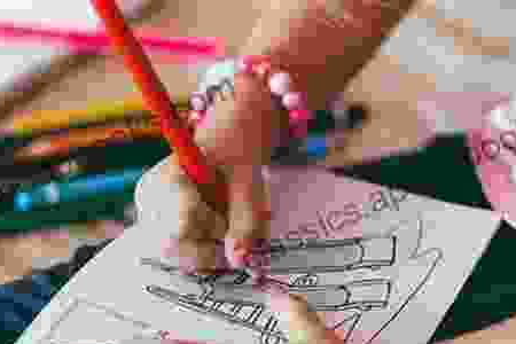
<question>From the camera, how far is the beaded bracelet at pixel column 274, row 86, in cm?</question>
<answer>about 61.5 centimeters</answer>
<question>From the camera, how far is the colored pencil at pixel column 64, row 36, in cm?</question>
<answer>about 79.3 centimeters</answer>
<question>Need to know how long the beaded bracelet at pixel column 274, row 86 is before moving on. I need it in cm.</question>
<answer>about 4.8 centimeters</answer>
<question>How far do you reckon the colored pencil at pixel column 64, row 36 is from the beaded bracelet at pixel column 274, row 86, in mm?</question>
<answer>about 215 millimeters</answer>
